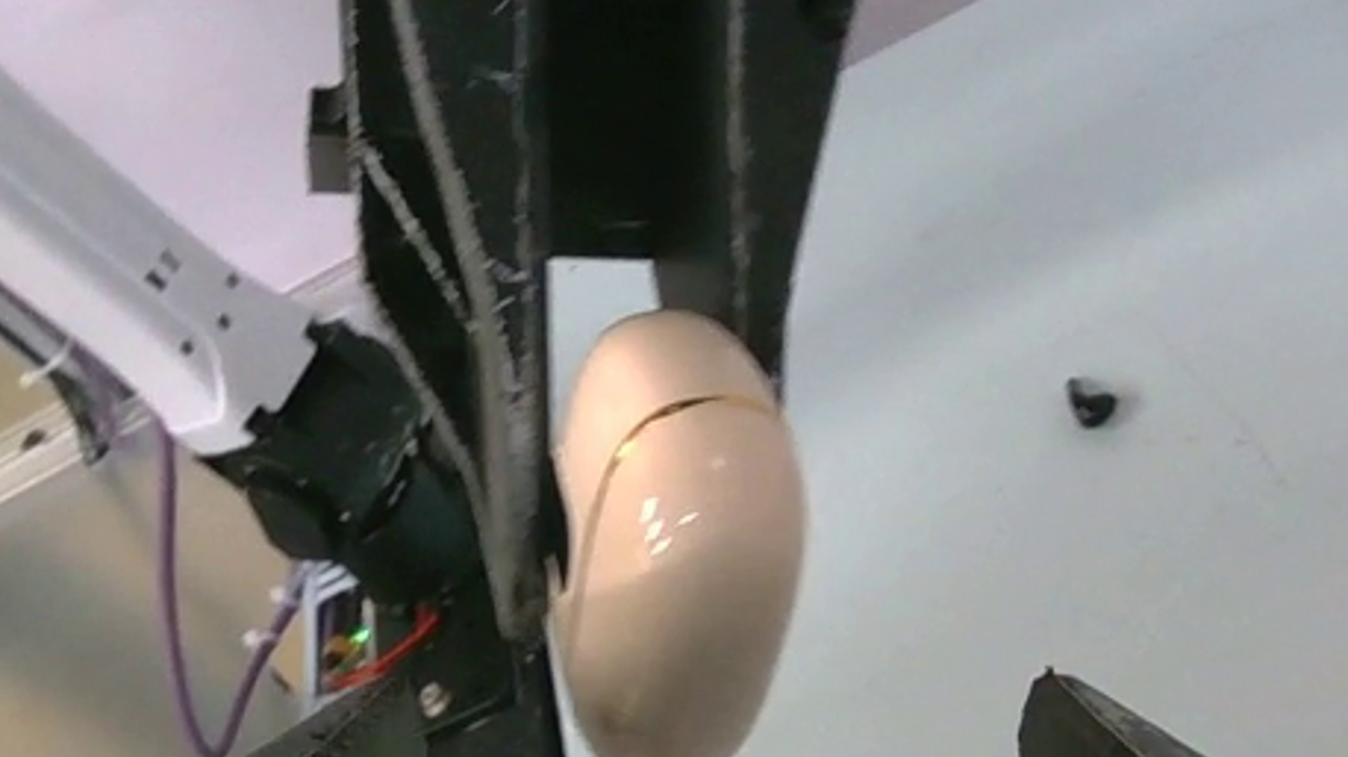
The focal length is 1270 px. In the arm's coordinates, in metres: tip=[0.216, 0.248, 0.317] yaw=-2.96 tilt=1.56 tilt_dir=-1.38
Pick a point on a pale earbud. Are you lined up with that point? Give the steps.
Pale earbud: at (675, 446)
Where the gripper would land if lowered straight down: (721, 699)
Error right in the image ≈ 0.009 m, after correcting for the viewing angle (in raw pixels, the point is left of the landing spot)
Error up in the image ≈ 0.009 m
Image right, in the arm's axes = (cos(yaw), sin(yaw)) = (cos(-2.96), sin(-2.96)) = (-0.984, -0.181)
Image up, in the arm's axes = (-sin(yaw), cos(yaw)) = (0.181, -0.984)
Move = error right × image right + error up × image up = 0.009 × (-0.984, -0.181) + 0.009 × (0.181, -0.984) = (-0.007, -0.010) m
Target = tip + move = (0.216, 0.248) + (-0.007, -0.010) = (0.209, 0.238) m
Length of the move = √((-0.007)² + (-0.010)²) = 0.012 m
Lined up (within 0.02 m)? 0.012 < 0.02, so yes
